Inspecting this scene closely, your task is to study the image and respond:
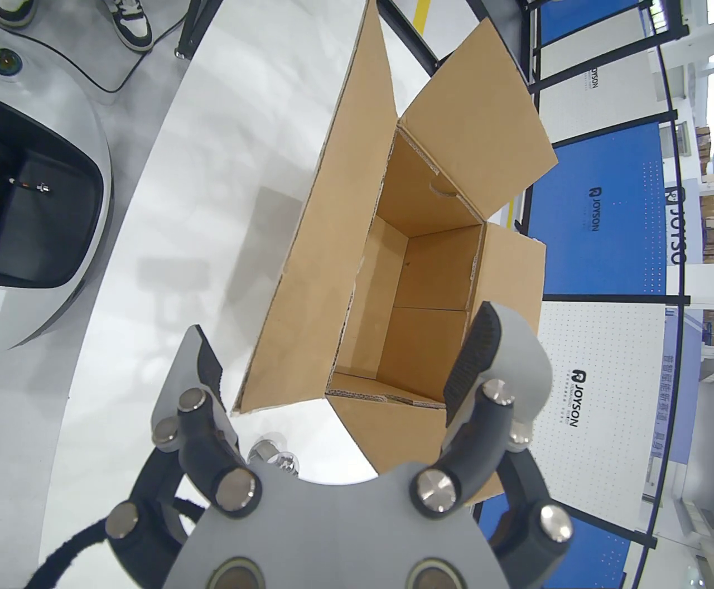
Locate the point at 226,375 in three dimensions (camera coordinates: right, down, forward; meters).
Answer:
(-0.147, 0.100, 0.348)

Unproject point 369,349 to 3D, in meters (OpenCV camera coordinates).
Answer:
(0.049, 0.093, 0.471)

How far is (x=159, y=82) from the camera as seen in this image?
29.84 inches

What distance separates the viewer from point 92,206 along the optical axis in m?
0.53

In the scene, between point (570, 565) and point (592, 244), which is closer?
point (570, 565)

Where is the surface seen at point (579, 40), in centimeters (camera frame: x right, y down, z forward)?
(226.6, -243.3, 211.1)

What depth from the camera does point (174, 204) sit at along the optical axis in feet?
1.00

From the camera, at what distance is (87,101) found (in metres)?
0.47

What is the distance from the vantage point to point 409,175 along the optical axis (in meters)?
0.36

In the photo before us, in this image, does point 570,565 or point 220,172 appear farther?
point 570,565

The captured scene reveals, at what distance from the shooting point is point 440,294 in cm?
42.1

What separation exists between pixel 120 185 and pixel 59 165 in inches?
9.75

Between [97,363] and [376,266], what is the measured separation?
1.283 feet

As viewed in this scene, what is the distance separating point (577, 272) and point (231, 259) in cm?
258.4

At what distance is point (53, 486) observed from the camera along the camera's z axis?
0.804 ft

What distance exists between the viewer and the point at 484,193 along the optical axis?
37.2cm

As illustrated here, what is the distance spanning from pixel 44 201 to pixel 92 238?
11.1 centimetres

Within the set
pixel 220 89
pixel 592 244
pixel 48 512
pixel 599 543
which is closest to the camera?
pixel 48 512

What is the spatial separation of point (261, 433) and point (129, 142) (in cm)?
87.5

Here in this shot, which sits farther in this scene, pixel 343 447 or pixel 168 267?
pixel 343 447

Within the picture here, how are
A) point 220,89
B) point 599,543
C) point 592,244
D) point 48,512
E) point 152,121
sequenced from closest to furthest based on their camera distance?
point 48,512 → point 220,89 → point 152,121 → point 599,543 → point 592,244

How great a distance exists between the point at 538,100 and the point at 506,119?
128.29 inches

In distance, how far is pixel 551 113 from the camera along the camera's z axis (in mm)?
2289
